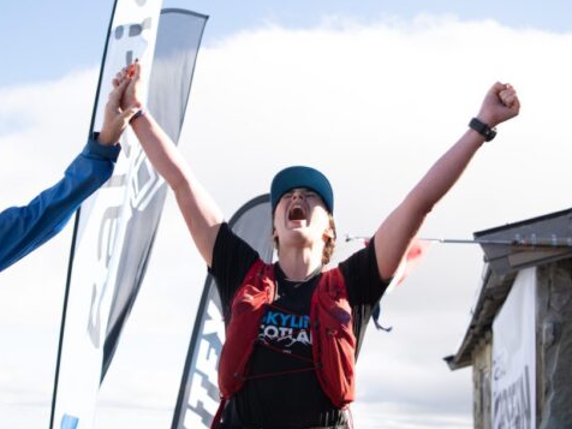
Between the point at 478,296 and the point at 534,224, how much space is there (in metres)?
2.10

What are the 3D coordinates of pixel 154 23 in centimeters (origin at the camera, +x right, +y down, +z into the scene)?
(-79, -114, 507)

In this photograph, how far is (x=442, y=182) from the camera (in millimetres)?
2787

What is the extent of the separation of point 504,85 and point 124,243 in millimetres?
2692

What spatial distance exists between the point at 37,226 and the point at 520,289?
6.37m

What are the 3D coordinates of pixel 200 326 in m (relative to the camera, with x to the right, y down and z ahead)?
(-0.64, 0.83, 6.46)

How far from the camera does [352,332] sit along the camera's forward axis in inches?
108

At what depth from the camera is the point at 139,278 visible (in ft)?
16.6

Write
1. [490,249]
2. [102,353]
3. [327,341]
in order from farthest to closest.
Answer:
1. [490,249]
2. [102,353]
3. [327,341]

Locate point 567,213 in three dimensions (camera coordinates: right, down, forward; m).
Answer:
(2.38, -0.01, 7.44)

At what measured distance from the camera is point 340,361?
8.65 ft

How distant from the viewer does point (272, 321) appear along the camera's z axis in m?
2.76

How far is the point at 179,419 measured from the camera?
6.07 metres

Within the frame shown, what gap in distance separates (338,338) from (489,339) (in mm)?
8795

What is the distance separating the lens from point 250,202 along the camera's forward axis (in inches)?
264

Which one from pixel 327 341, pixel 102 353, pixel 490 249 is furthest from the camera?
pixel 490 249

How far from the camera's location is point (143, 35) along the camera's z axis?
16.5ft

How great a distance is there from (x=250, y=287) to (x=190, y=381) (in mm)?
3596

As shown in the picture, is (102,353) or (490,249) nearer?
(102,353)

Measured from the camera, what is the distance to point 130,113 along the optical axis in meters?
2.86

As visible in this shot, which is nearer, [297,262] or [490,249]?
[297,262]

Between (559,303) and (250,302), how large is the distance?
17.5 ft

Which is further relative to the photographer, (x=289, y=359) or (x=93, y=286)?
(x=93, y=286)
